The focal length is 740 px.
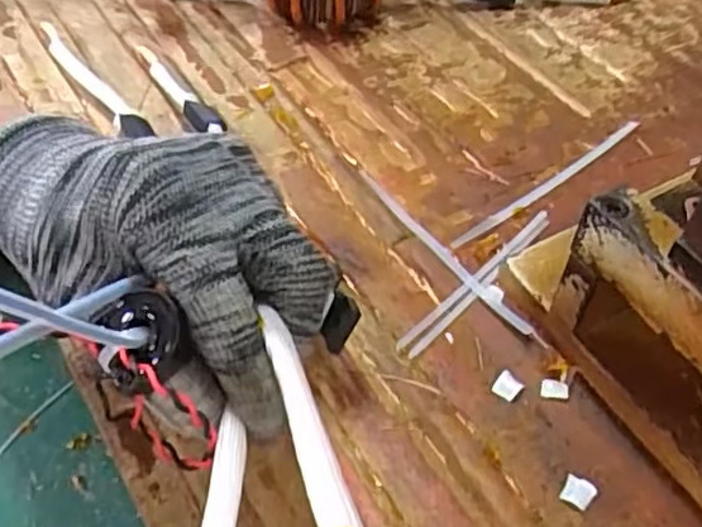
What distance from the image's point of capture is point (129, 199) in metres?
0.204

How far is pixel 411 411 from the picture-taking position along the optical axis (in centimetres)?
32.0

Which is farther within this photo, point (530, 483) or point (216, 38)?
point (216, 38)

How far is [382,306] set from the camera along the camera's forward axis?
357 millimetres

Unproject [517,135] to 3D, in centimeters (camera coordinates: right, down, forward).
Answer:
(9.6, -7.4, 42.8)

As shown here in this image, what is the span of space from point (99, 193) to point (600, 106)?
33.3 centimetres

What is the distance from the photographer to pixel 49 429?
3.452ft

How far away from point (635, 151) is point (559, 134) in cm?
4.2

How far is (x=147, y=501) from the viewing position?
11.44 inches

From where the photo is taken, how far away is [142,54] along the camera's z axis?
46.6cm

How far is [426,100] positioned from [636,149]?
0.404ft

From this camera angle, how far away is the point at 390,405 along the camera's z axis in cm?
32.1

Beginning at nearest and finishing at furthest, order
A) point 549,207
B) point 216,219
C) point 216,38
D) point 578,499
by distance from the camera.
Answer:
point 216,219 < point 578,499 < point 549,207 < point 216,38

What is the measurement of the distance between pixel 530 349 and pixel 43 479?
877 millimetres

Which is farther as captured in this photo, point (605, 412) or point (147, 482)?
point (605, 412)

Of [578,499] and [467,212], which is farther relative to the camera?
[467,212]

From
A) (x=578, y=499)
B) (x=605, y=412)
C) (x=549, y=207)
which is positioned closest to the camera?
(x=578, y=499)

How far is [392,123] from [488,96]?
64mm

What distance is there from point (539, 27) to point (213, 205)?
1.168 ft

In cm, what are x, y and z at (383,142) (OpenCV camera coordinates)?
(1.9, -7.0, 42.4)

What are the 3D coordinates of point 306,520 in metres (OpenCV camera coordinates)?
(-0.017, 0.099, 0.290)

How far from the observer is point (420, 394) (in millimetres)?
324

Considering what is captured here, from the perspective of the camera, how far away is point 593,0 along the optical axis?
0.509 metres
